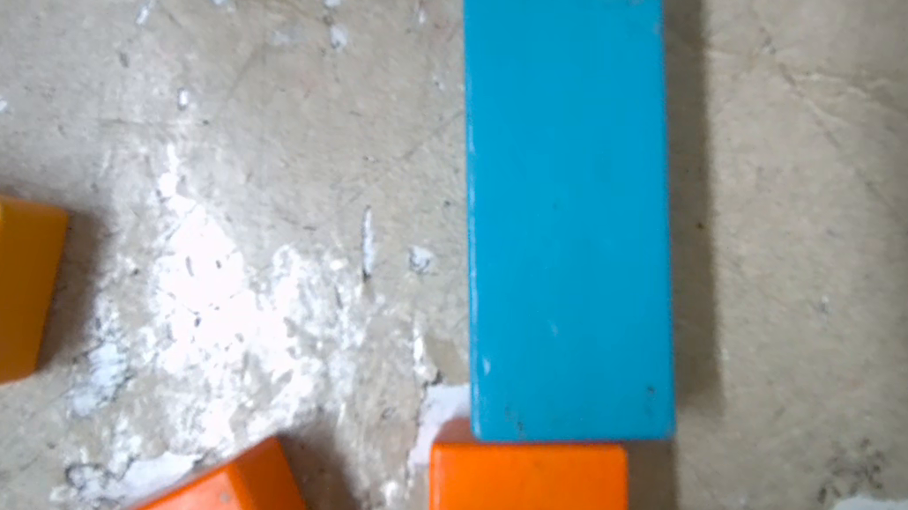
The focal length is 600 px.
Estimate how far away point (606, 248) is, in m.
0.085
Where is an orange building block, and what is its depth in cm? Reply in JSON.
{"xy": [529, 505], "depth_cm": 8.5}
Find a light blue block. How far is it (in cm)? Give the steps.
Location: (569, 273)
Edge pixels: (467, 116), (665, 111)
Size in pixels = √((665 − 467)² + (116 − 111)²) = 198 px
Real size ≈ 2.8 cm
Depth = focal length × real size ÷ size in pixels = 600 × 2.8 ÷ 198 = 8.5 cm
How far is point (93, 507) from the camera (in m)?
0.103
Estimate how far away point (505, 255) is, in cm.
8.5
